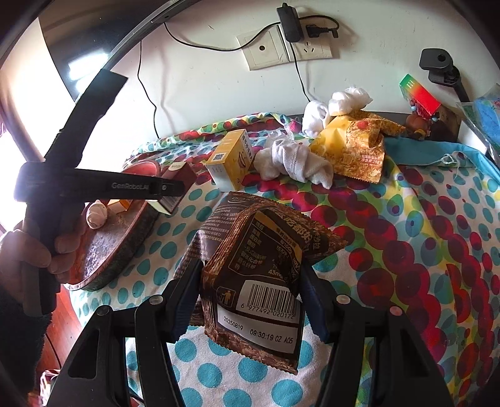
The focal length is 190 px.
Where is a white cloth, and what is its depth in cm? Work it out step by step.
Pixel: (289, 157)
Edge pixels: (292, 178), (297, 142)
Size in pixels = √((297 − 292)² + (178 − 142)²) = 36 px
Actual size ≈ 4.2 cm
Distance = focal length × actual size ÷ size in pixels = 190 × 4.2 ÷ 36 = 22.2 cm
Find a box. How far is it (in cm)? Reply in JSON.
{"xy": [228, 164], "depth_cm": 23.8}
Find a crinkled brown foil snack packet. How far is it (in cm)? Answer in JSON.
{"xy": [254, 242], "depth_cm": 11.2}
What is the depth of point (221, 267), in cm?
10.2
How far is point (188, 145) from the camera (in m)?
0.439
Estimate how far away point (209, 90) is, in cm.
37.8
